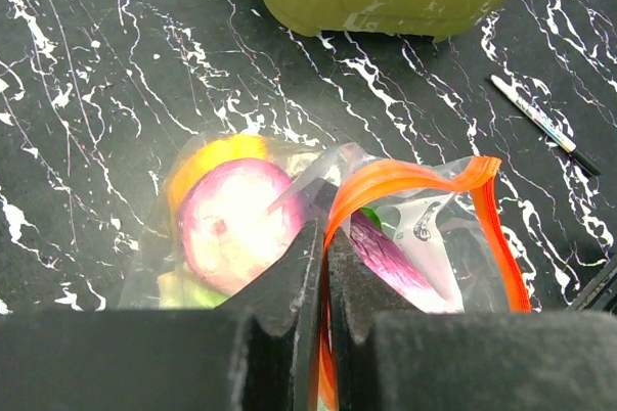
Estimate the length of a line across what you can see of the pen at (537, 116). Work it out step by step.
Actual size ≈ 16.3 cm
Edge pixels: (492, 75), (599, 174)
Size in the image = √((599 - 492)² + (174 - 75)²) = 146 px
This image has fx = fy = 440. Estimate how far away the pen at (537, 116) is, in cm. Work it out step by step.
Distance = focal length × actual size / size in the image = 440 × 16.3 / 146 = 49.1 cm
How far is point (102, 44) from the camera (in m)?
0.369
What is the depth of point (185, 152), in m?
0.367
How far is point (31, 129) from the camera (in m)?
0.338
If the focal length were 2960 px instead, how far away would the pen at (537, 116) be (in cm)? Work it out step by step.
Distance = focal length × actual size / size in the image = 2960 × 16.3 / 146 = 330.5 cm
